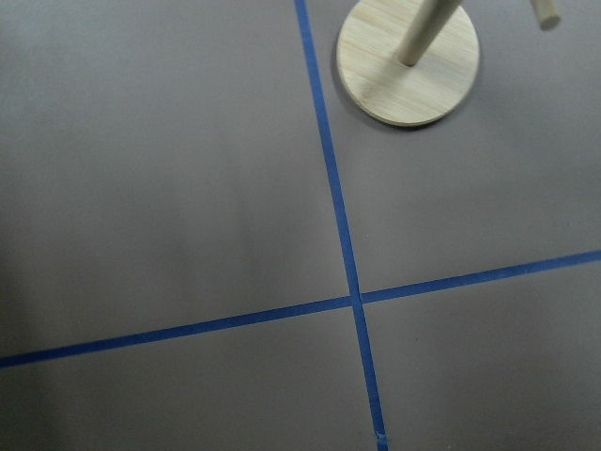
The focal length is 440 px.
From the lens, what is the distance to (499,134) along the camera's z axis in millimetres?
397

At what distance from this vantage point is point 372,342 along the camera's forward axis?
15.96 inches

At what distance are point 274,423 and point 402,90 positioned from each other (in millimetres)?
326

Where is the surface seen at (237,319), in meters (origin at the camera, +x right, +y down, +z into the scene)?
(-0.059, 0.085, 0.406)

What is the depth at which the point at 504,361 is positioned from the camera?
1.327ft

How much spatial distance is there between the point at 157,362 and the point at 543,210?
0.383 metres

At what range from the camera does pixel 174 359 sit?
40.7 centimetres

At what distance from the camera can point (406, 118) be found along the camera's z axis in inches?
15.23

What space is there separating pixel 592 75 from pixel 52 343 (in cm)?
55.5

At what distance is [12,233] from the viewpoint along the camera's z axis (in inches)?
15.93

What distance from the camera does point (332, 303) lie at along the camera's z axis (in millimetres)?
404

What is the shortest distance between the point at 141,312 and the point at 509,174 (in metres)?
0.362

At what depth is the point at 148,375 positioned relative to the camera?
0.408 meters

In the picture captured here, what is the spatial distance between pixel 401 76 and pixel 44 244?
0.359 m

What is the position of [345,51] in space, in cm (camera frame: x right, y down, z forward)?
(3.9, -15.6, 38.5)

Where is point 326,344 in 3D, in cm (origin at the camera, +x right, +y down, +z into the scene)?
(2.4, 10.8, 40.6)

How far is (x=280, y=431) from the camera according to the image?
0.409 meters

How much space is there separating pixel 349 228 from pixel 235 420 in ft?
0.685
